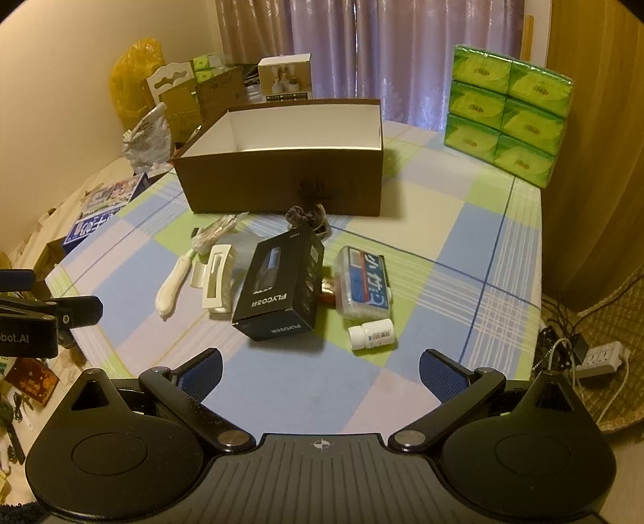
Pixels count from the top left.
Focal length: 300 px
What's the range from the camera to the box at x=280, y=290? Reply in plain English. The distance between the lens and the box at x=280, y=290 is 302 mm.
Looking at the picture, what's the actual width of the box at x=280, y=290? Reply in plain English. To fit around the box at x=280, y=290, the fingers should spread 89 mm.
